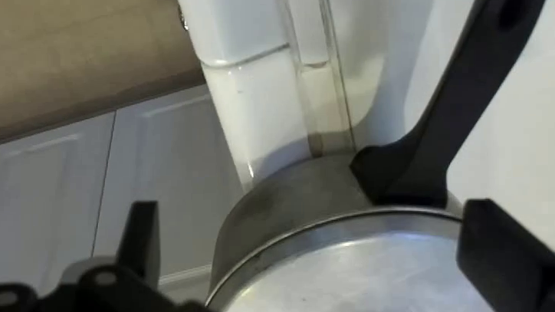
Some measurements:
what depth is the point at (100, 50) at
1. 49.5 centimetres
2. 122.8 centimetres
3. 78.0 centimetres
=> 2
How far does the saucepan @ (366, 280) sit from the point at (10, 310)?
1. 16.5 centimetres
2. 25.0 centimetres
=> 1
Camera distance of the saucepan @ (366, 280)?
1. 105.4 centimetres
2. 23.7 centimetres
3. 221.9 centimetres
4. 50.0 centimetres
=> 2
